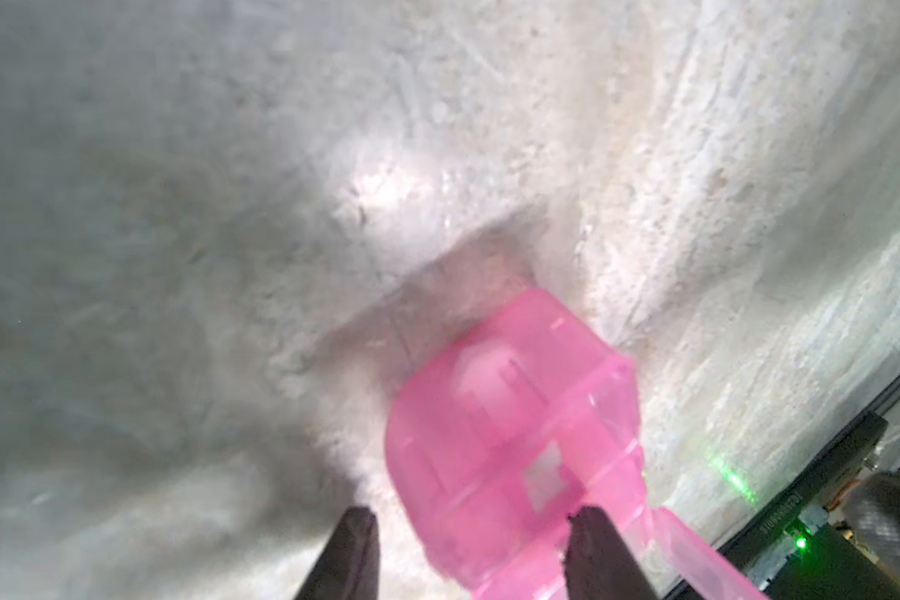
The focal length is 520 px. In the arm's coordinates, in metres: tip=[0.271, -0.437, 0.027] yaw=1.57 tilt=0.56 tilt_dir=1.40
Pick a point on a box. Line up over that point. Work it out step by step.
Box: pixel (508, 439)
Spot straight below the gripper: (469, 524)
Gap right in the picture ≈ 0.006 m
Gap up in the picture ≈ 0.021 m
Picture right, in the arm's axes = (cos(yaw), sin(yaw)) = (cos(1.57), sin(1.57)) = (0.001, 1.000)
Picture up, in the arm's axes = (-sin(yaw), cos(yaw)) = (-1.000, 0.001)
Move = gap right × picture right + gap up × picture up = 0.006 × (0.001, 1.000) + 0.021 × (-1.000, 0.001) = (-0.021, 0.006) m
New position = tip + move = (0.271, -0.437) + (-0.021, 0.006) = (0.250, -0.431) m
Distance to move = √((-0.021)² + 0.006²) = 0.022 m
Lined up before the move (within 0.02 m)? 0.022 ≥ 0.02, so no
